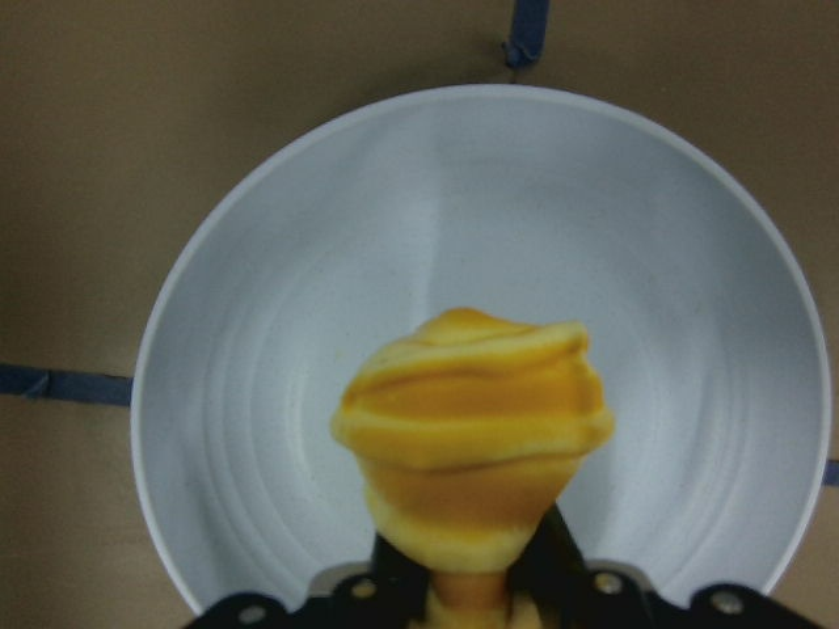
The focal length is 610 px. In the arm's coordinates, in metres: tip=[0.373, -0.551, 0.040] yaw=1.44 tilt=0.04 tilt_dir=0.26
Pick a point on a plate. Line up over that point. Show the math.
Plate: pixel (522, 203)
Spot straight below the gripper: (467, 533)
Gap right in the picture ≈ 0.021 m
Gap up in the picture ≈ 0.085 m
Picture right, in the arm's axes = (cos(yaw), sin(yaw)) = (cos(1.44), sin(1.44)) = (0.130, 0.991)
Picture up, in the arm's axes = (-sin(yaw), cos(yaw)) = (-0.991, 0.130)
Move = gap right × picture right + gap up × picture up = 0.021 × (0.130, 0.991) + 0.085 × (-0.991, 0.130) = (-0.082, 0.032) m
Target = tip + move = (0.373, -0.551) + (-0.082, 0.032) = (0.291, -0.519) m
Distance to move = √((-0.082)² + 0.032²) = 0.088 m
Lined up to begin with (within 0.02 m)? 0.088 ≥ 0.02, so no
